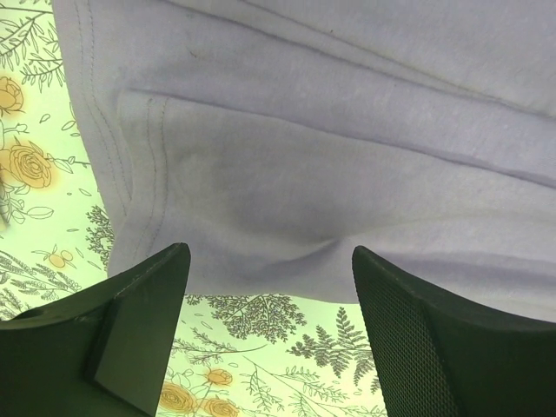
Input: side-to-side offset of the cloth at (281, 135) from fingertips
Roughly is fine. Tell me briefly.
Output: Best guess: 6 millimetres right.
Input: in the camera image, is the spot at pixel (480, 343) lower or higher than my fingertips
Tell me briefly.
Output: In the camera image, the spot at pixel (480, 343) appears lower than the fingertips.
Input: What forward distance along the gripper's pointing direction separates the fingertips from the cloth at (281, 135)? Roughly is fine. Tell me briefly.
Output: Around 44 millimetres forward.
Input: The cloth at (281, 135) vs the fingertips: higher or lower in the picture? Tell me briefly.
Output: The cloth at (281, 135) is higher in the picture.
